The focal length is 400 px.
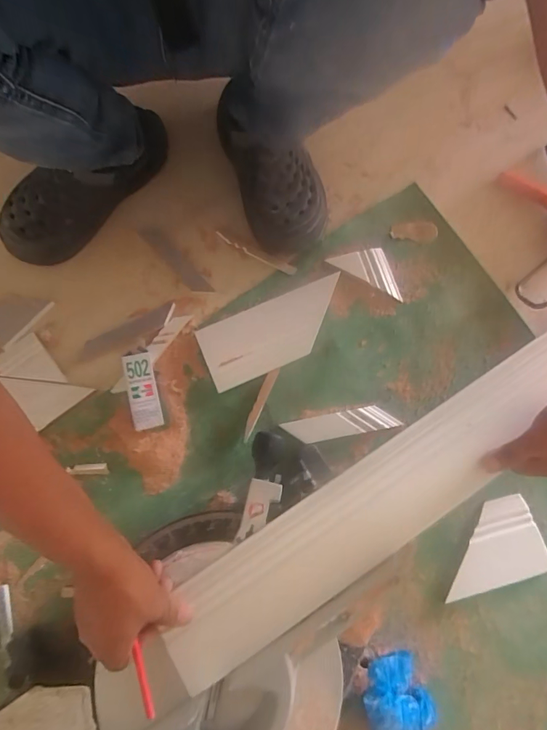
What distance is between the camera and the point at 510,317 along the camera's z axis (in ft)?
1.929

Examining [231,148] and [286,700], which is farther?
[231,148]

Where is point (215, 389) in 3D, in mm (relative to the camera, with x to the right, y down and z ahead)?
(-84, 36, 570)

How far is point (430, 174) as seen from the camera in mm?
639

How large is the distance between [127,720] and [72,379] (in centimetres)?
40.3

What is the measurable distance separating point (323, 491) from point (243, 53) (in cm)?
47.6

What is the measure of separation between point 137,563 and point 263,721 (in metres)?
0.208

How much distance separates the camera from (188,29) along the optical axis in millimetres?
343

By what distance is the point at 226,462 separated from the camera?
546 millimetres

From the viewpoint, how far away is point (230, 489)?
1.757 ft

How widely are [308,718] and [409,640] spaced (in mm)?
160

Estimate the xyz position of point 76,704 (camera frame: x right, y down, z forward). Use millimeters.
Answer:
(-206, 354, 414)

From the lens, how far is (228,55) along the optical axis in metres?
0.423

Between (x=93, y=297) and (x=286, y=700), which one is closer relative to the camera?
(x=286, y=700)

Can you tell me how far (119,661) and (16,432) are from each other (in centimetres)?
24.0

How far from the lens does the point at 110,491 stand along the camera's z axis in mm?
524

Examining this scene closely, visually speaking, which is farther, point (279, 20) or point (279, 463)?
point (279, 463)

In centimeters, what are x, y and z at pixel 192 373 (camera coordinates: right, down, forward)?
(-11.8, 1.3, 57.7)

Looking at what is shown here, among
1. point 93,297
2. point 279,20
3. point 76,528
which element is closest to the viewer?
point 279,20

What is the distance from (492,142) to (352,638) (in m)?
0.757

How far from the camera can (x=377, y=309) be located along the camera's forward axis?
0.593 meters

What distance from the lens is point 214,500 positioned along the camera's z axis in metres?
0.534

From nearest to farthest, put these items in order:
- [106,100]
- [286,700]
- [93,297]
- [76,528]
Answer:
1. [76,528]
2. [286,700]
3. [106,100]
4. [93,297]
